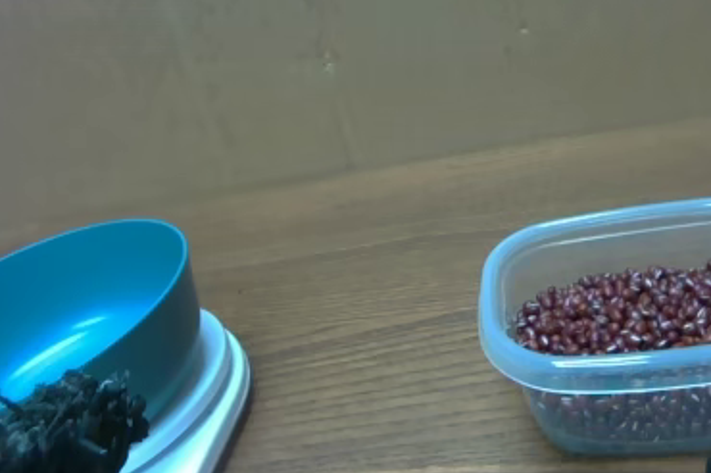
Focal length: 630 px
**Which way should the camera pan to push the scale at (171, 460) out of the frame as quickly as possible: right or left?**
right

**If I flick the scale at (171, 460) sideways toward whichever left-or-right border of the image is closest, does it go left or right?**
left

